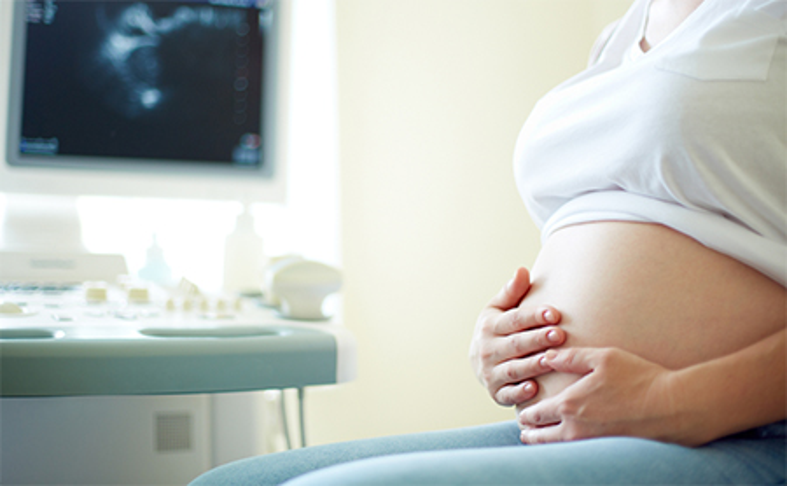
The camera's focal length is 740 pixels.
[request] What's the white bottle at 243,257's width?
[reply] 0.07 meters
[request] Estimate the distance from the camera to the white bottle at 243,257.
[reply] 1.25 meters
